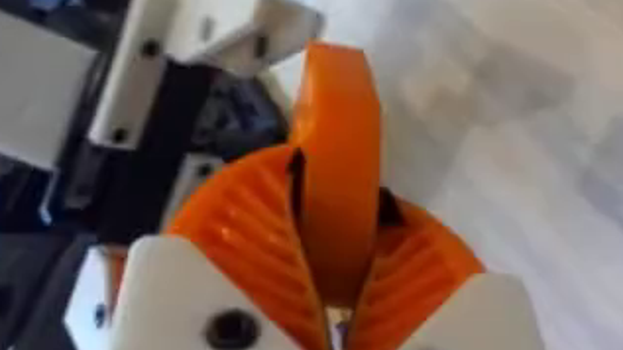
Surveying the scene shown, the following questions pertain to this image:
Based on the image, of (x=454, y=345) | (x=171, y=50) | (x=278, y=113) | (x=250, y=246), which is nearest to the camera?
(x=454, y=345)

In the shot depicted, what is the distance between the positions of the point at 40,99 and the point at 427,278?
20.3 cm

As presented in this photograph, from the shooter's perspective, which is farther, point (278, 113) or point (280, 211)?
point (278, 113)

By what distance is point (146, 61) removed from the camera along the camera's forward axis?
0.29 m

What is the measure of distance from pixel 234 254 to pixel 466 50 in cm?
25.8

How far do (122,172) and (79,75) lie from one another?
0.04 m

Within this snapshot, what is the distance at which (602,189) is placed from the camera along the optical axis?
31.8 cm

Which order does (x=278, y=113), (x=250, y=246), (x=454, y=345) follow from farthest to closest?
(x=278, y=113)
(x=250, y=246)
(x=454, y=345)

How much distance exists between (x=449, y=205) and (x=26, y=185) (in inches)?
9.07

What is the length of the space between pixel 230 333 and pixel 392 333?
0.03 meters

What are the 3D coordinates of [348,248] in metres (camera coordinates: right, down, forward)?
(0.009, 0.018, 0.179)

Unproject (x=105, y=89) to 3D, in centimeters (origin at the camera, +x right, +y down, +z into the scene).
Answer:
(-8.3, -3.5, 29.1)

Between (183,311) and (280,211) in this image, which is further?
(280,211)

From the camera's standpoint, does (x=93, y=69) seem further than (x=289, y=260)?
Yes

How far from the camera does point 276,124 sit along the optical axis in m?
0.52

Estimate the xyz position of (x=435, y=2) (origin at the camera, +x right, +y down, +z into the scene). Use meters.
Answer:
(0.071, -0.099, 0.409)

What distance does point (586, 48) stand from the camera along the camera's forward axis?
0.33m

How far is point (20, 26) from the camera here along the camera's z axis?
0.968 ft

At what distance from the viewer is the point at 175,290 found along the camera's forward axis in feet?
0.51

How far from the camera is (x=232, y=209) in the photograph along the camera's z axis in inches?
6.86

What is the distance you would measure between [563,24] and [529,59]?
24 mm

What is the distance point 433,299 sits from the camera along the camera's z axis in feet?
0.53

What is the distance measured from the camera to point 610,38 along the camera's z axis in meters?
0.32
